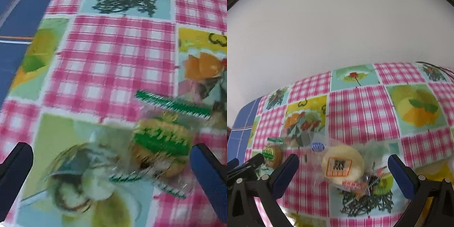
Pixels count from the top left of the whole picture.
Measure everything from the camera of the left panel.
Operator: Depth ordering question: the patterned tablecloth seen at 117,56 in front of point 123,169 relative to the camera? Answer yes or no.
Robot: no
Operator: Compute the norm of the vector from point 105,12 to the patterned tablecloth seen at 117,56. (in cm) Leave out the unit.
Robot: 6.8
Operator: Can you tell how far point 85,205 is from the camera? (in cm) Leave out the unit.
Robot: 14.9
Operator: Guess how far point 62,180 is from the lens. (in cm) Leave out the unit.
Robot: 15.7
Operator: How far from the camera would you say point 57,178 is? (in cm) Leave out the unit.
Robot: 15.7
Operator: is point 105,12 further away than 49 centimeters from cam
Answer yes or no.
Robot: no
